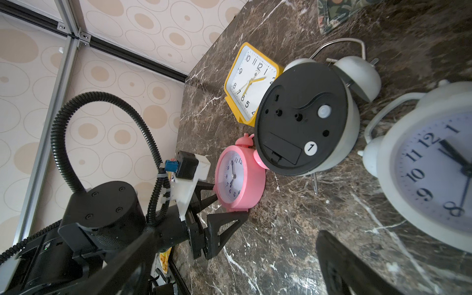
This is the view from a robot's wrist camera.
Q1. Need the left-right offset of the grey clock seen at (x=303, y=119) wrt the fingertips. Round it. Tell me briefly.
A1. 7 cm right.

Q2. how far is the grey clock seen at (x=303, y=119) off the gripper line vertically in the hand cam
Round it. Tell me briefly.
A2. Target offset 3 cm up.

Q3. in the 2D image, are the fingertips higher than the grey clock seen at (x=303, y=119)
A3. No.

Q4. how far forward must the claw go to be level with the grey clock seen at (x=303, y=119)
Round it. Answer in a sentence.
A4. It's 11 cm.

